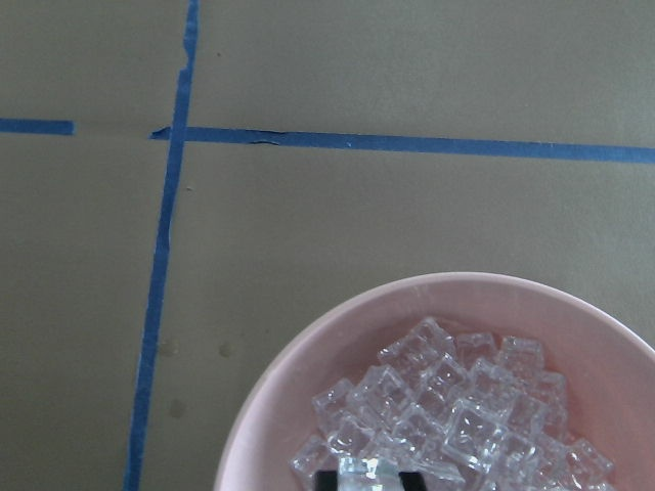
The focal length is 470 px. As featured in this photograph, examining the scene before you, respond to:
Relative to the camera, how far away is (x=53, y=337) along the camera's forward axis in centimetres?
29.8

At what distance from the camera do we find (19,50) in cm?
33.3

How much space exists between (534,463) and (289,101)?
254 mm

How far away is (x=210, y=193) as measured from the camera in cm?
30.9

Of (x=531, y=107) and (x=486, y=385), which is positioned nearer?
(x=486, y=385)

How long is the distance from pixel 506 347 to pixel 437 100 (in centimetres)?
16.5

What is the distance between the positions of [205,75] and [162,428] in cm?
23.0

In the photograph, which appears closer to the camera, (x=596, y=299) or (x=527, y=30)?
(x=596, y=299)

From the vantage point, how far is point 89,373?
293mm

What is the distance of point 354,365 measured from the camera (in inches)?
9.84

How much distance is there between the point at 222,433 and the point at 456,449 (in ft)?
0.452

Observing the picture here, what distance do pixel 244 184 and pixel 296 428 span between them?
0.504ft

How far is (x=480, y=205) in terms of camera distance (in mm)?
300

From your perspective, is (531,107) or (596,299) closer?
(596,299)

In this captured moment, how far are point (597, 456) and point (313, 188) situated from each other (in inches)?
8.46

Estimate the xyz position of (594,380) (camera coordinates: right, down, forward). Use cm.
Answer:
(12.3, 6.3, 22.0)

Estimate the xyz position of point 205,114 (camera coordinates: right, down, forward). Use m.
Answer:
(-0.083, -0.088, 0.318)

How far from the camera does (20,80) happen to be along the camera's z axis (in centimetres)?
32.9

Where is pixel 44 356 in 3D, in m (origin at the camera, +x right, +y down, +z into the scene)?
(-0.178, 0.071, 0.297)

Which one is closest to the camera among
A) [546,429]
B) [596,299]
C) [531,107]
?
[546,429]

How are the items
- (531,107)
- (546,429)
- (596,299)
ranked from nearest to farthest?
(546,429) → (596,299) → (531,107)

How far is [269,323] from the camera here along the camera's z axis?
0.963 feet

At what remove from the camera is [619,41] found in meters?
0.314
